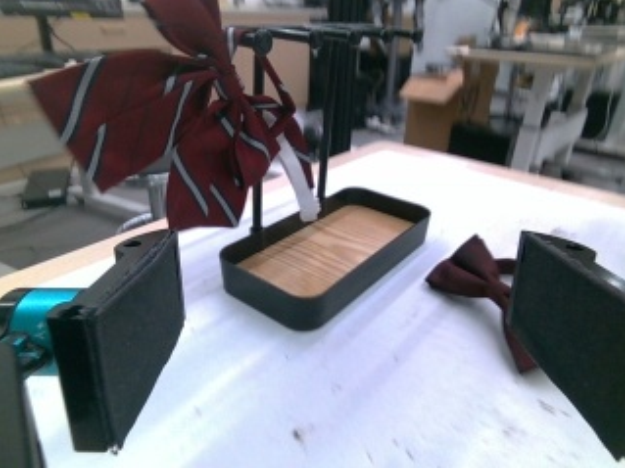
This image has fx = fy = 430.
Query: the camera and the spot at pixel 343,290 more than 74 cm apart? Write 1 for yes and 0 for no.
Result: 0
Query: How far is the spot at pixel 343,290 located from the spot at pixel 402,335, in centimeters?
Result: 5.2 cm
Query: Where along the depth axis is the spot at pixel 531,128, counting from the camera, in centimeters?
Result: 190.1 cm
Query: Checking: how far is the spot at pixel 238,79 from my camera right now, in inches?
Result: 9.6 in
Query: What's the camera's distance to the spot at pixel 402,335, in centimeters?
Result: 29.8 cm
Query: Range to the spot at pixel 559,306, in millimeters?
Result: 82 mm
